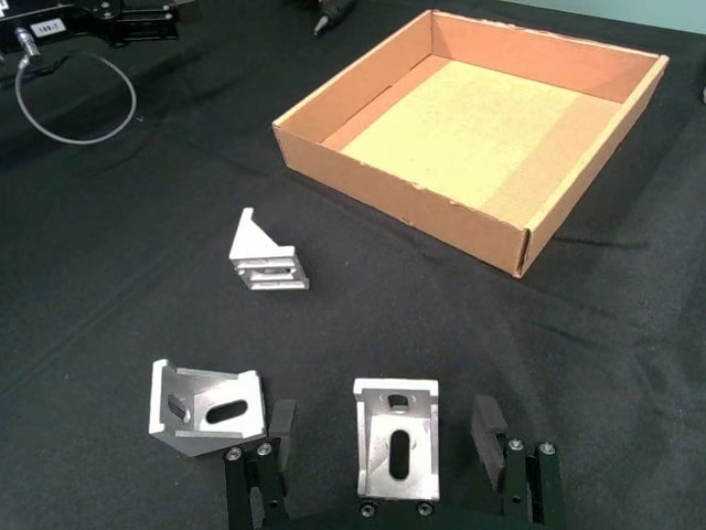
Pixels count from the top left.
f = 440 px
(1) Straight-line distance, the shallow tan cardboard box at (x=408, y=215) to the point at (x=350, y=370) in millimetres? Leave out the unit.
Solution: 108
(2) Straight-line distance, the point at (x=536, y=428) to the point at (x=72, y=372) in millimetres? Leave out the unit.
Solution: 259
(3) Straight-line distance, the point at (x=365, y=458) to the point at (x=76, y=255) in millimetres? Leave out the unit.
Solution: 262
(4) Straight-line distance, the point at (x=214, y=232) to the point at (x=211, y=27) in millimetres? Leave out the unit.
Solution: 368
